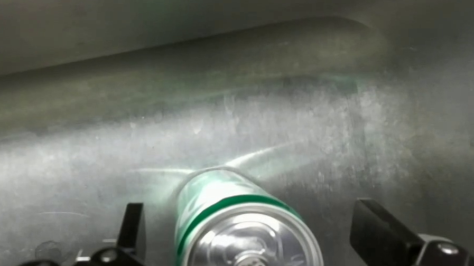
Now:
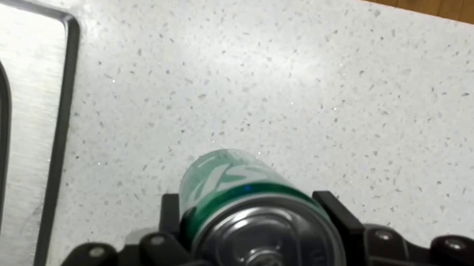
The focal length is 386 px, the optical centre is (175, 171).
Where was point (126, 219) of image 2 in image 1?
out of view
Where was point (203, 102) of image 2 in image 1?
out of view
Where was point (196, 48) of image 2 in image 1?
out of view
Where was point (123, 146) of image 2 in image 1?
out of view
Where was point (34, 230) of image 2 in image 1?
out of view
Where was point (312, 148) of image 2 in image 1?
out of view
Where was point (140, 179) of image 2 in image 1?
out of view
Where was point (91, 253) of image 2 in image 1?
on the gripper
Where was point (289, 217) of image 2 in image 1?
moved
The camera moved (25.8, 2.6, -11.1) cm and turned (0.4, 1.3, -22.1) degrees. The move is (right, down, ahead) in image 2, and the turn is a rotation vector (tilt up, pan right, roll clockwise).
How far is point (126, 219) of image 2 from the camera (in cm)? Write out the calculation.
In image 1: out of view, so can't triangulate
Estimated depth ≈ 23.4 cm
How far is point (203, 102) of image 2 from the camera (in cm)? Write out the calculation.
In image 1: out of view, so can't triangulate
Estimated depth ≈ 22.8 cm
